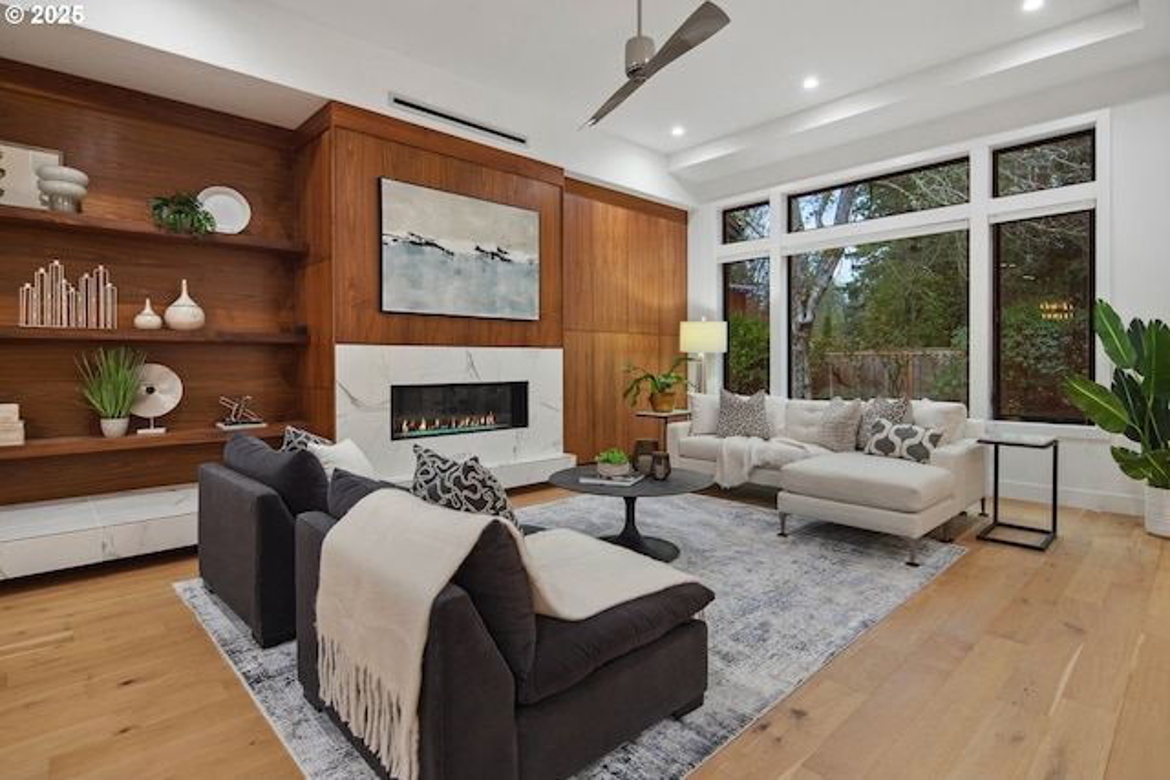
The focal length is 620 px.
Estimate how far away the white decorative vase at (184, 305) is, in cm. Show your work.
Edges: (184, 278), (184, 331)
Actual span ≈ 35.8 cm
Span in the image = 331 − 278 = 53 px
Depth = focal length × actual span / span in the image = 620 × 35.8 / 53 = 418.8 cm
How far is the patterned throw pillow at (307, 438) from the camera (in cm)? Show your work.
Edges: (284, 432), (332, 443)
Actual span ≈ 23.8 cm
Span in the image = √((332 − 284)² + (443 − 432)²) = 49 px
Depth = focal length × actual span / span in the image = 620 × 23.8 / 49 = 301.1 cm
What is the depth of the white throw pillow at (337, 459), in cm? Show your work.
Edges: (308, 446), (375, 476)
Actual span ≈ 35.1 cm
Span in the image = √((375 − 308)² + (476 − 446)²) = 73 px
Depth = focal length × actual span / span in the image = 620 × 35.1 / 73 = 298.1 cm
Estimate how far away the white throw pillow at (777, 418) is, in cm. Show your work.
Edges: (777, 395), (773, 437)
Actual span ≈ 35.5 cm
Span in the image = √((777 − 773)² + (437 − 395)²) = 42 px
Depth = focal length × actual span / span in the image = 620 × 35.5 / 42 = 524.0 cm
